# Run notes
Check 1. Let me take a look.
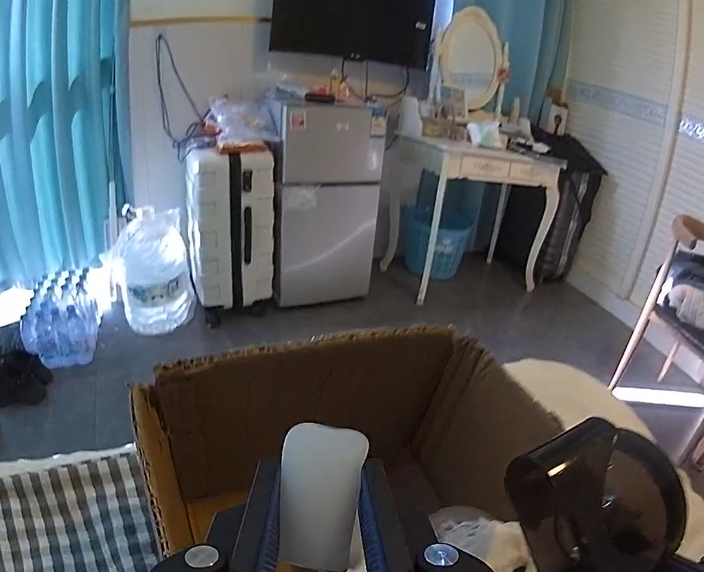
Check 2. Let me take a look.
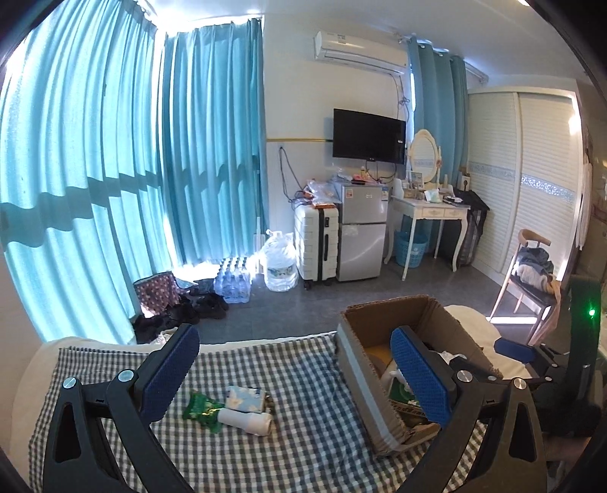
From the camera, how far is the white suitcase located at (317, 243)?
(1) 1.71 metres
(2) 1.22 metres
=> (1)
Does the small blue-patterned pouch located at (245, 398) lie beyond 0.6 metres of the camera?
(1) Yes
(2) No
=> (2)
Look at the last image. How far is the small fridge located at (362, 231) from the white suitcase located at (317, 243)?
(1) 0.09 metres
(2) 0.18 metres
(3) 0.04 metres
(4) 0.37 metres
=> (4)
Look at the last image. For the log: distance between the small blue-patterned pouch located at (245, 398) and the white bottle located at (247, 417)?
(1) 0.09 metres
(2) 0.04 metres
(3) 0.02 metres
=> (2)
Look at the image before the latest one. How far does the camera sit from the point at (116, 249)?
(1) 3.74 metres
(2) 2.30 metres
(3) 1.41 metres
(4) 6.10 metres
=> (3)
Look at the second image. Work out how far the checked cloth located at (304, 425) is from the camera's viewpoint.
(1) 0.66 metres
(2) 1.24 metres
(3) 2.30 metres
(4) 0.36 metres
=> (4)
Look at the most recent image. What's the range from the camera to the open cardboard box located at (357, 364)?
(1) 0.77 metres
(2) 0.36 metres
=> (2)
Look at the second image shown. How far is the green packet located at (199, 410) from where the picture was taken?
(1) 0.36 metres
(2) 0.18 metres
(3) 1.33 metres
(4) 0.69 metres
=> (1)
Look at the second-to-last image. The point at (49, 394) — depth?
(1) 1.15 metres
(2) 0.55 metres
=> (1)
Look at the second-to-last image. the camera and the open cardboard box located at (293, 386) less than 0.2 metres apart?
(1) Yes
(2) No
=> (2)
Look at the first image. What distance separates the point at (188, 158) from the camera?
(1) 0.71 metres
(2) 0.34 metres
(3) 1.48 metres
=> (3)
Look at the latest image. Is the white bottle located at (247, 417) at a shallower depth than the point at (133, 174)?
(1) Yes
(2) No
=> (1)
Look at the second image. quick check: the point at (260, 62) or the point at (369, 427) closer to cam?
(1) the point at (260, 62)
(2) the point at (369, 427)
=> (2)
